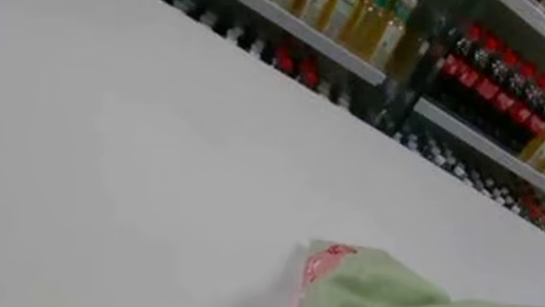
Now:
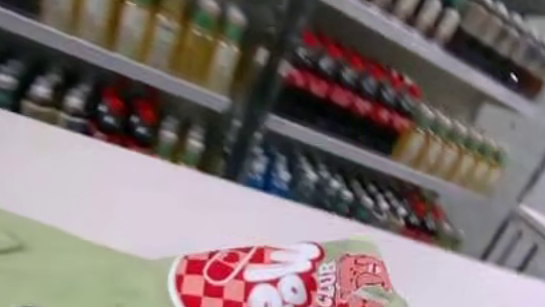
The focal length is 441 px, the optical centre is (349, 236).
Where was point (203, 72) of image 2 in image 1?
[368, 47]
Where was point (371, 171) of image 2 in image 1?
[495, 165]
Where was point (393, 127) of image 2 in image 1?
[529, 127]
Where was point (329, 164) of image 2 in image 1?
[455, 152]
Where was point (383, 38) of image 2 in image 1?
[536, 36]
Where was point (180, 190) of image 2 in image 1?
[398, 160]
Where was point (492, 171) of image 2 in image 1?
out of view
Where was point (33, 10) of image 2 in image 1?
out of view
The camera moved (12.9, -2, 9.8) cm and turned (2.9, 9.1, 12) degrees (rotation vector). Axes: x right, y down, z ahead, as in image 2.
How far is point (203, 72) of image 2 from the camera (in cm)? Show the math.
Same point in image 1: (368, 47)
Lens distortion: small
Corrected for the turn = (368, 47) rotated by (-2.9, -9.1, -12) degrees = (261, 78)
Shift in x = 261 − 203 = 58 px
Pixels from centre = 261 − 349 = -88 px
Depth = (focal length × move right − pixels from centre × move ahead) ÷ shift = (441 × 12.9 − (-88) × 9.8) ÷ 58 = (5688.9 − (-862.4)) ÷ 58 = 6551.3 ÷ 58 = 113.0 cm
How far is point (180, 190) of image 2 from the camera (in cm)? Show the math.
Same point in image 1: (398, 160)
Lens distortion: small
Corrected for the turn = (398, 160) rotated by (-2.9, -9.1, -12) degrees = (314, 182)
Shift in x = 314 − 180 = 134 px
Pixels from centre = 314 − 349 = -35 px
Depth = (focal length × move right − pixels from centre × move ahead) ÷ shift = (441 × 12.9 − (-35) × 9.8) ÷ 134 = (5688.9 − (-343)) ÷ 134 = 6031.9 ÷ 134 = 45.0 cm
